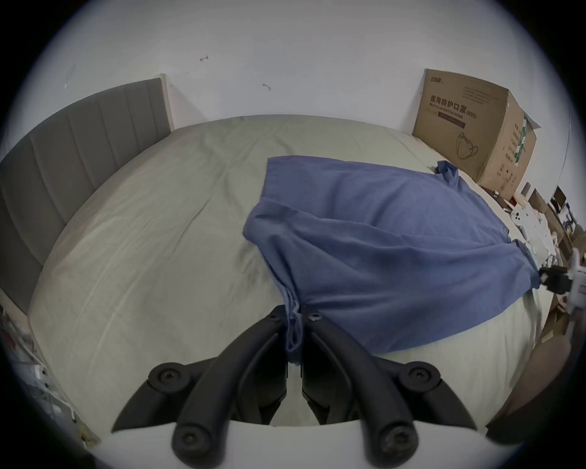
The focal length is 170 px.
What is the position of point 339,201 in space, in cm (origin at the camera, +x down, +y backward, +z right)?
(-4.9, -24.0, 6.6)

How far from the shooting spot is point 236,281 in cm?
15.3

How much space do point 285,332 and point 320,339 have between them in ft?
0.069

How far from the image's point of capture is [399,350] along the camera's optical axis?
11.6 centimetres

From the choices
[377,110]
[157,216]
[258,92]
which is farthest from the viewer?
[377,110]

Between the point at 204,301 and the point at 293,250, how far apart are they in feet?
0.317

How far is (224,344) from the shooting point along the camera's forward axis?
0.114 meters

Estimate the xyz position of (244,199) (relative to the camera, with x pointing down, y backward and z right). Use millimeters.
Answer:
(-50, -238, -69)

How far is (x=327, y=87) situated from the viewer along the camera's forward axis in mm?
696

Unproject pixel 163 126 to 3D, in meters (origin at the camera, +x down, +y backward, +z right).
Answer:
(-0.594, -0.650, -0.711)

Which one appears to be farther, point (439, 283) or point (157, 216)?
point (157, 216)

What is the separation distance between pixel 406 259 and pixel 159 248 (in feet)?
0.972

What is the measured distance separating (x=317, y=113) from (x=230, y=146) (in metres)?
0.665

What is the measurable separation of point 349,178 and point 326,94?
804mm

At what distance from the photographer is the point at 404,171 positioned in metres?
0.336

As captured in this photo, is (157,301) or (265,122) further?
(265,122)

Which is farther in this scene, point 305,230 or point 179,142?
point 179,142

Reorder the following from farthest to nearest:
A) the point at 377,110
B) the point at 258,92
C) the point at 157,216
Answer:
the point at 377,110 → the point at 258,92 → the point at 157,216

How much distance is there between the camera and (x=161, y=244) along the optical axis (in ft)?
0.587

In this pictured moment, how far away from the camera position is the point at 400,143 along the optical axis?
0.561 metres

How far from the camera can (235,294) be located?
145 mm

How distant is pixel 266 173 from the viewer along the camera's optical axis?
29.3cm

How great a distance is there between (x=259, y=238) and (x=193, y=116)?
1057 millimetres
